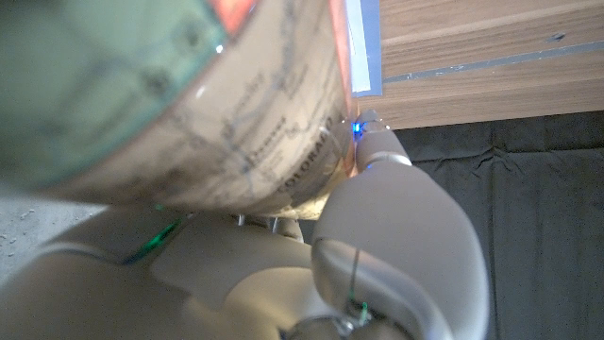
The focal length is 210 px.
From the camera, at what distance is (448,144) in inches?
22.88

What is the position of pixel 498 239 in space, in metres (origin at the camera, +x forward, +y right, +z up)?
(0.563, 0.540, -0.160)

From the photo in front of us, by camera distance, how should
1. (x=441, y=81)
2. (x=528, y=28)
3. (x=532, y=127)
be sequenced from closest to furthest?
(x=528, y=28) → (x=441, y=81) → (x=532, y=127)

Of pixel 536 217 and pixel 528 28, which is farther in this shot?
pixel 536 217

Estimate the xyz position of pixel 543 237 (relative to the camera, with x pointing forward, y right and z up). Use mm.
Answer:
(540, 633, -149)

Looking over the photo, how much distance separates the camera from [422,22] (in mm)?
209

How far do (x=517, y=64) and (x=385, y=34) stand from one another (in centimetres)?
20.8

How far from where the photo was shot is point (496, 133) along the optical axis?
1.811ft

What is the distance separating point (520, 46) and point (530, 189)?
0.48m

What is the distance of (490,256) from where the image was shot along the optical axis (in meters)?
0.57

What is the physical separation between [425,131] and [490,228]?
295 millimetres

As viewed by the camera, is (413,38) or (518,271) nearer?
(413,38)

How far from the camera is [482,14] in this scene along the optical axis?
201 mm

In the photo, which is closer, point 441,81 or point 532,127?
point 441,81

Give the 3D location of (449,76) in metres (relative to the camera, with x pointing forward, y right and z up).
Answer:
(0.306, 0.222, 0.133)

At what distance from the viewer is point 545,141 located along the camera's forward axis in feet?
1.73

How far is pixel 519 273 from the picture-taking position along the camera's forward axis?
21.80 inches

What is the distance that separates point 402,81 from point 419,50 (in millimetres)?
66

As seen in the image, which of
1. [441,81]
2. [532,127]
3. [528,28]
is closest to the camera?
[528,28]

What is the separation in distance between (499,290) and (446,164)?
1.115 ft

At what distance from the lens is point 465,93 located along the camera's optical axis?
35.2cm

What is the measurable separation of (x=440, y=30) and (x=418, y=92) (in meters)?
0.14

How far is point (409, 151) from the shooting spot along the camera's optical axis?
60.8 centimetres
